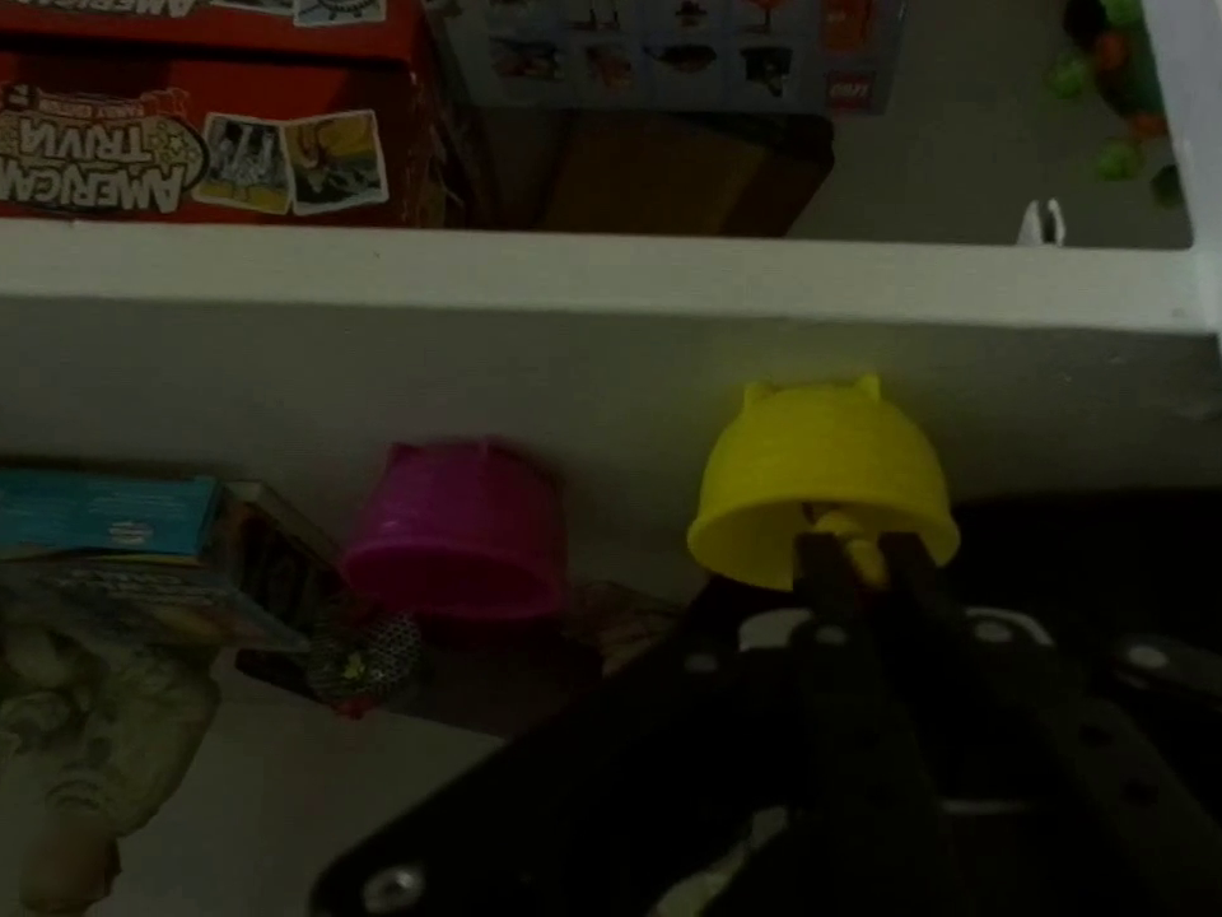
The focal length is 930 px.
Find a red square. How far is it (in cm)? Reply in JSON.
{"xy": [845, 91], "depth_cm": 41.1}
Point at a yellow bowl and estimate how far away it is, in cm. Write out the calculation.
Position in the image: (817, 446)
Edge pixels: (699, 493), (944, 474)
Size in pixels = sqrt((944 - 699)^2 + (493 - 474)^2) = 246 px
Actual size ≈ 5.3 cm
Distance = focal length * actual size / size in pixels = 930 * 5.3 / 246 = 20.0 cm
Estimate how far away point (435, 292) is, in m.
0.199
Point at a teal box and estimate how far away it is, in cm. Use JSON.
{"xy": [80, 511], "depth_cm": 25.1}
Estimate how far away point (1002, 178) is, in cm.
50.4
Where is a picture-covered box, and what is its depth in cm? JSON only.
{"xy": [666, 57], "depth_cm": 40.0}
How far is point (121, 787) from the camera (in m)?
0.357
